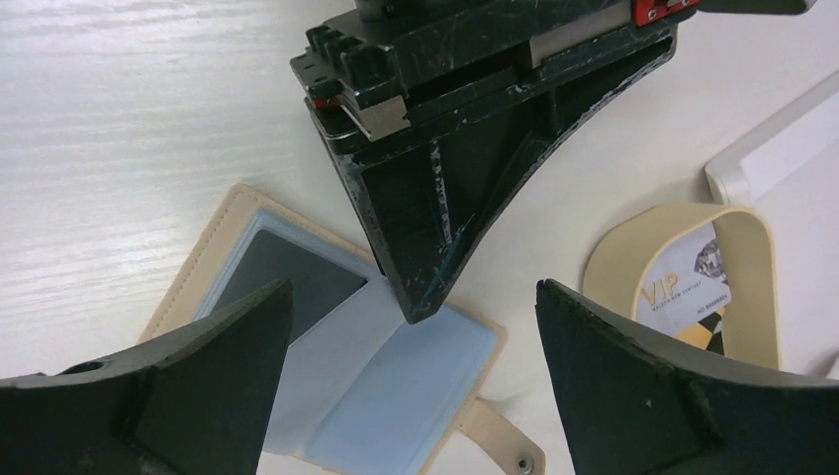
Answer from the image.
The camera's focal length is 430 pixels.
left/right distance from the fingertips to the holder at pixel x=397, y=387
Answer in a sentence.
=> The off-center distance of the holder at pixel x=397, y=387 from the gripper centerline is 0.3 inches to the left.
